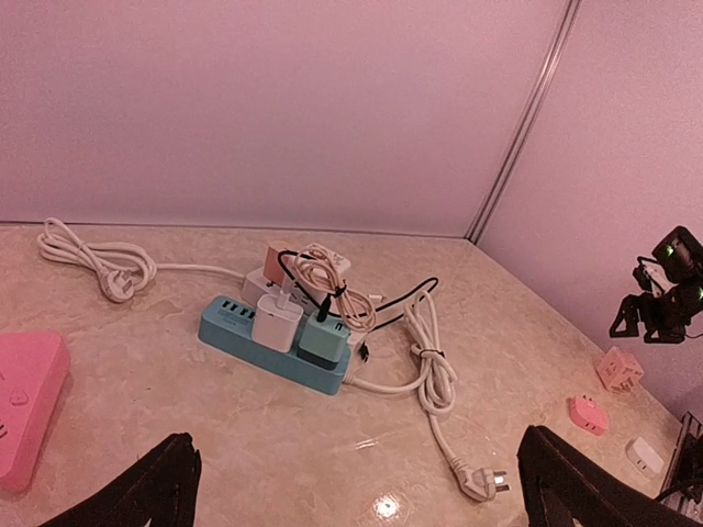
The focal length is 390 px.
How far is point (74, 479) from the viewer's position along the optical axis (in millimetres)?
202

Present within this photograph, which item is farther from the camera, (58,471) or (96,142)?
(96,142)

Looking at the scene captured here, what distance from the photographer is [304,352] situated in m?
0.368

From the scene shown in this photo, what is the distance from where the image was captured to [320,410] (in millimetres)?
360

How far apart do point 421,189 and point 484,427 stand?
0.572 metres

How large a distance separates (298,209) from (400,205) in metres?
0.252

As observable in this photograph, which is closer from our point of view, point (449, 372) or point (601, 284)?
point (449, 372)

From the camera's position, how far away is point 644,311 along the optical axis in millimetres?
514

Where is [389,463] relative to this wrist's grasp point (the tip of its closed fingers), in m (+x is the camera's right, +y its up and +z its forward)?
(0.033, -0.134, 0.232)

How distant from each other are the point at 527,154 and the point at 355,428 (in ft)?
2.844

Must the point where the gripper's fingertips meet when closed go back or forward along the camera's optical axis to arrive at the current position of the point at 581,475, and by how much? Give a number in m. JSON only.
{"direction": "back", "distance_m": 0.031}

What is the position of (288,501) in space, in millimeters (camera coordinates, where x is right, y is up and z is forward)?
(-50, -186, 262)

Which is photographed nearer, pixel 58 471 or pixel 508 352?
pixel 58 471

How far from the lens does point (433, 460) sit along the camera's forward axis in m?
0.344

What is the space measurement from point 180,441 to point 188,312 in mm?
352

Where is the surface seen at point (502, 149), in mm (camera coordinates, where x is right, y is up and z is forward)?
(392, 299, 937)

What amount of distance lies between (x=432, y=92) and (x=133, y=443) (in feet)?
2.451

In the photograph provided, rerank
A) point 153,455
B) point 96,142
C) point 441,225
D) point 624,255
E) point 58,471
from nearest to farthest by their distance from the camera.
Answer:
1. point 153,455
2. point 58,471
3. point 96,142
4. point 624,255
5. point 441,225

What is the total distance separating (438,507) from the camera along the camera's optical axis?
295 mm

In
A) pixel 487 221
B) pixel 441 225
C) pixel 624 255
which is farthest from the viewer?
pixel 487 221

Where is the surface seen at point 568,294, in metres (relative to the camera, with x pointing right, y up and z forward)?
(0.525, -0.075, 0.844)

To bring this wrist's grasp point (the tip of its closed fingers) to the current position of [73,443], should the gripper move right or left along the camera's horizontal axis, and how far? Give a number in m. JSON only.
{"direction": "left", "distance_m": 0.220}

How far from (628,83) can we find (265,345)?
0.942 m

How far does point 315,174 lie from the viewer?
683 mm

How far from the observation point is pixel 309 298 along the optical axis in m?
0.364

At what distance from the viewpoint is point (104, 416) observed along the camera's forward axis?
10.23 inches

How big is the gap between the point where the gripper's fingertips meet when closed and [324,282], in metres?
0.252
